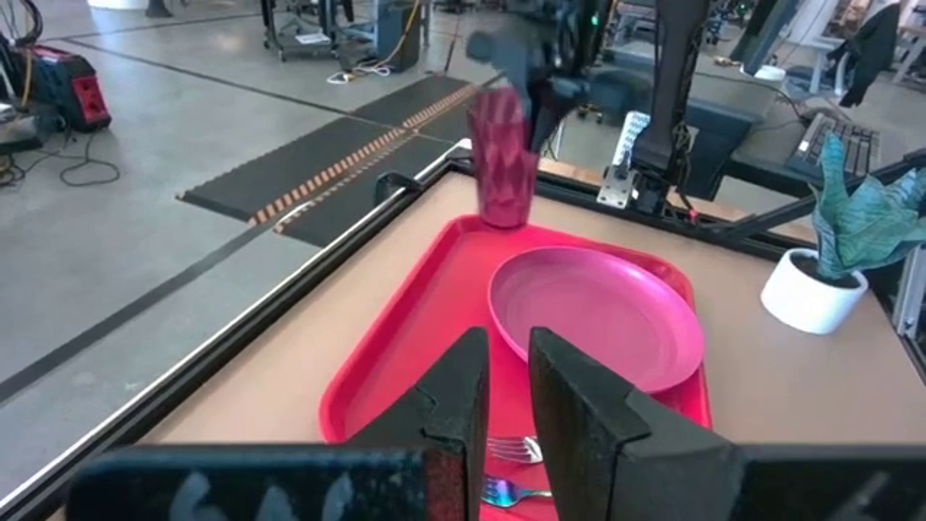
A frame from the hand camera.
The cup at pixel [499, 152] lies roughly 41.1 centimeters from the fingertips.
